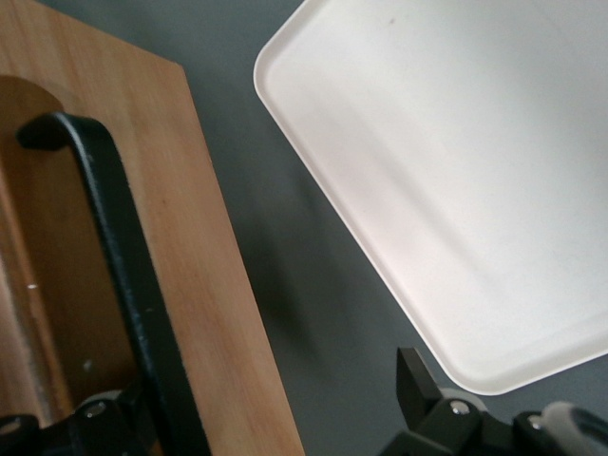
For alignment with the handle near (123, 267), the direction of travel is left.
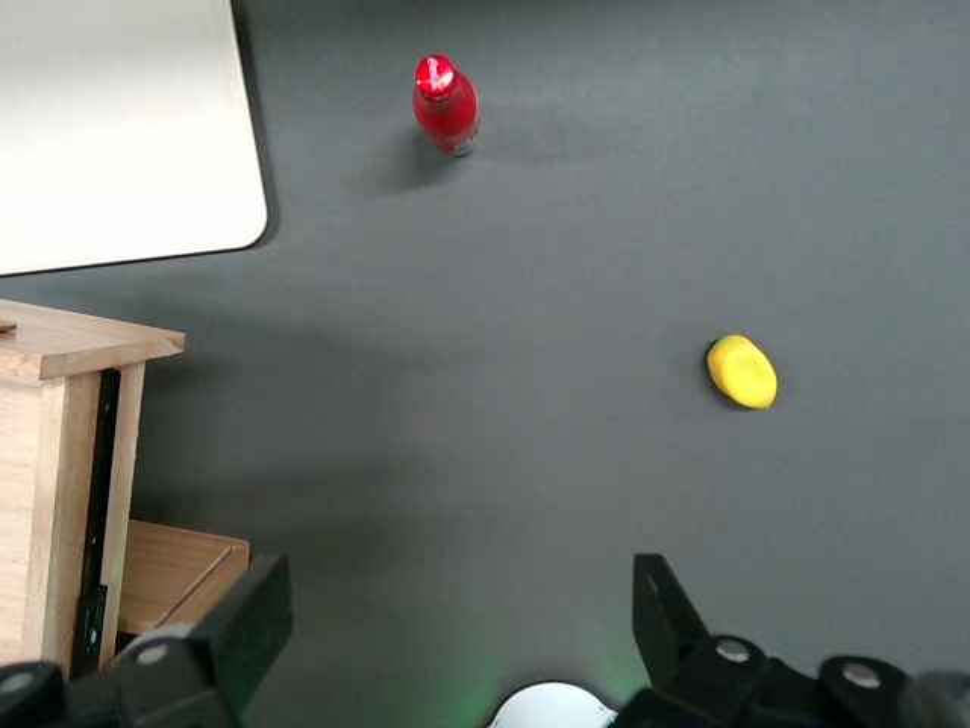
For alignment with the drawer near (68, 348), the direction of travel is left.
